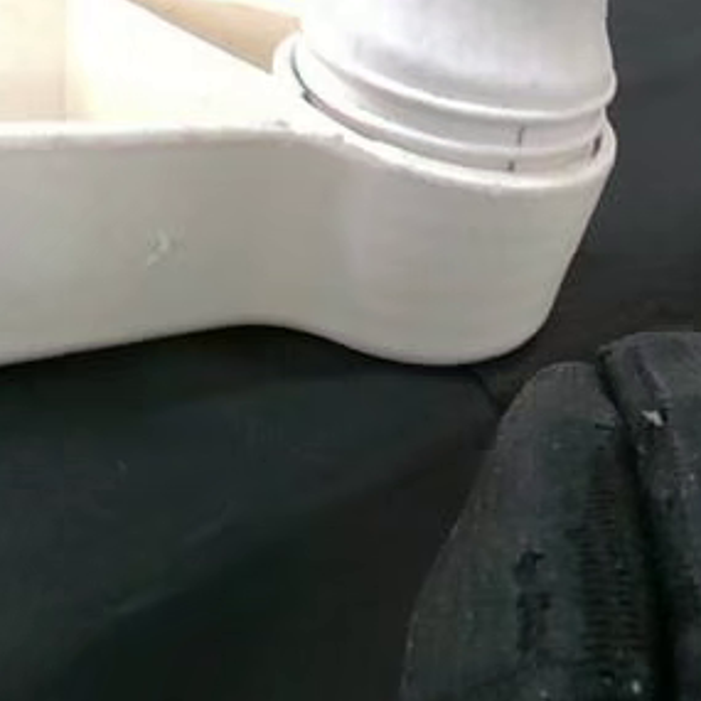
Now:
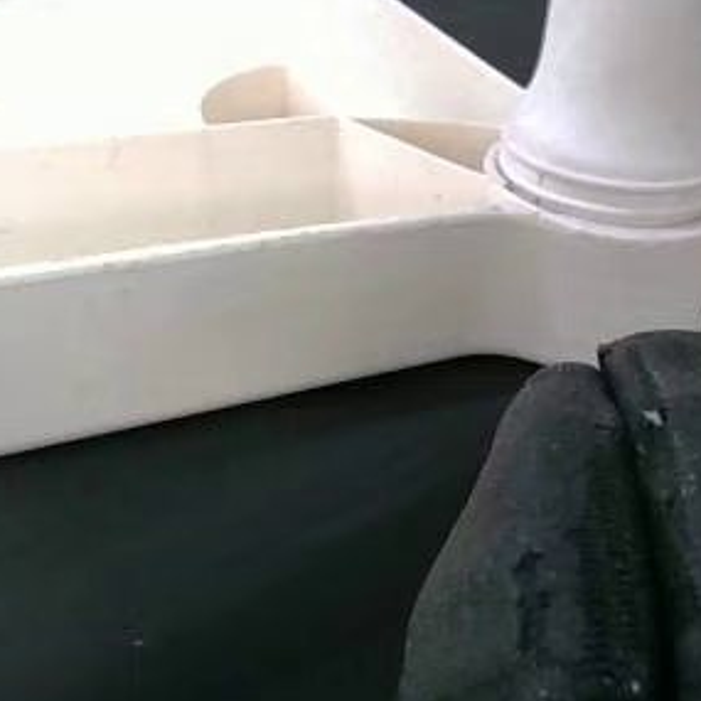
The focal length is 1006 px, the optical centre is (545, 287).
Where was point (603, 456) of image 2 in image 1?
on the gripper
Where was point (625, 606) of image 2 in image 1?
on the gripper
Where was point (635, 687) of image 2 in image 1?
on the gripper
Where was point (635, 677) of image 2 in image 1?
on the gripper
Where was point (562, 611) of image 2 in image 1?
on the gripper
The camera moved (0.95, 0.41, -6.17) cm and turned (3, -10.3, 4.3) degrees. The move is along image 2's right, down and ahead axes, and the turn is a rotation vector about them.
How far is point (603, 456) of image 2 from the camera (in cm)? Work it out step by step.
In image 1: it moves with the camera, so can't triangulate
Estimated depth ≈ 7.4 cm
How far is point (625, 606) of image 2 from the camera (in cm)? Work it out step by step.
In image 1: it moves with the camera, so can't triangulate
Estimated depth ≈ 6.2 cm
